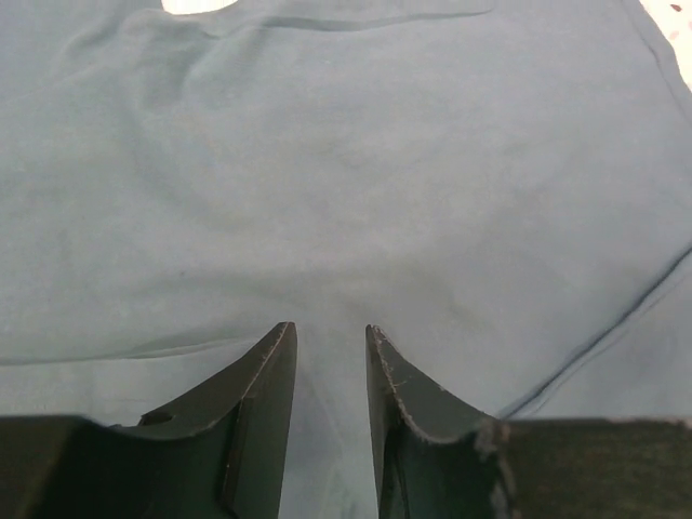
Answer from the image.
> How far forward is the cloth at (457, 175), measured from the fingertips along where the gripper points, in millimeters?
Approximately 136 mm
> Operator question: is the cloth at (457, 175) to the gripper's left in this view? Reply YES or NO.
NO
